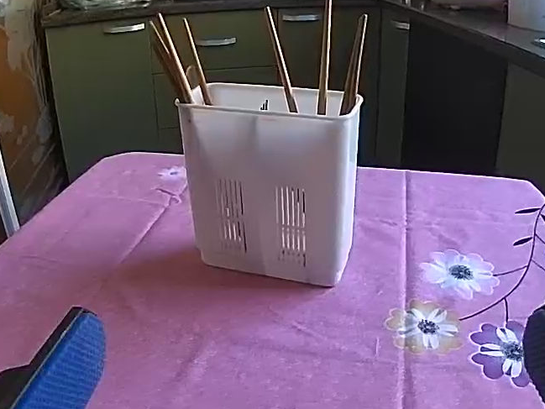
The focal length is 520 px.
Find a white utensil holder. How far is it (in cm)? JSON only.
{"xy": [268, 174], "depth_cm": 40.3}
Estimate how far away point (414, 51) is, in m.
1.632
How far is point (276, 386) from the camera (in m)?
0.337
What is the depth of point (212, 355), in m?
0.364
